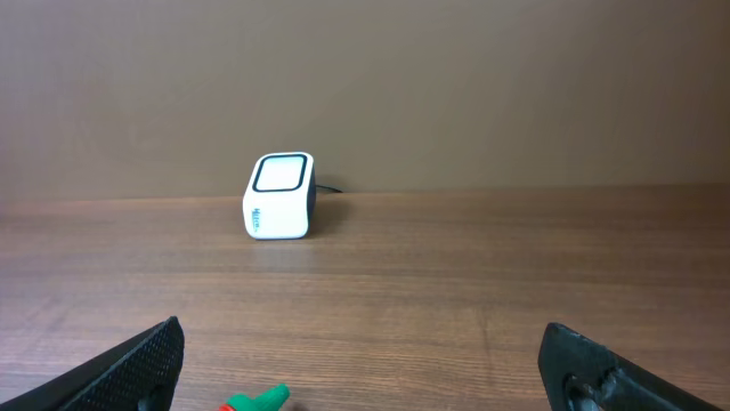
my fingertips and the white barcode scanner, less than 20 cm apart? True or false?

false

